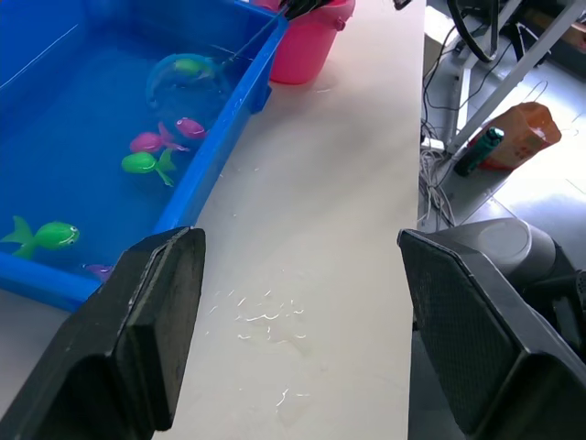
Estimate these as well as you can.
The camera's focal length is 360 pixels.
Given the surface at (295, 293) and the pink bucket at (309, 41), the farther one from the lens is the pink bucket at (309, 41).
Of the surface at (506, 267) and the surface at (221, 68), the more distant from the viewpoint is the surface at (506, 267).
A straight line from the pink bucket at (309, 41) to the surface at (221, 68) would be 8.9 cm long.
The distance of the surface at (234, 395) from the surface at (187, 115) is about 22.5 cm.
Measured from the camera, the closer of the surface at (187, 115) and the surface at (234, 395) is the surface at (234, 395).
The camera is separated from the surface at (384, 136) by 38.2 cm.
